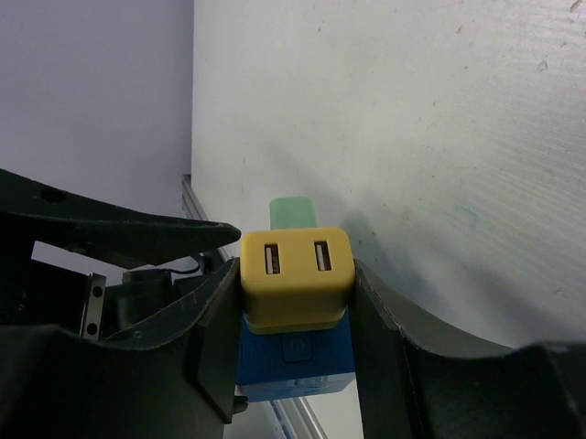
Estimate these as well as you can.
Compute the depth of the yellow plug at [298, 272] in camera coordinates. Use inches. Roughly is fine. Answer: Around 5 inches.
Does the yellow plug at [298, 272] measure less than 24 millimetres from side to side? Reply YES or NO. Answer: NO.
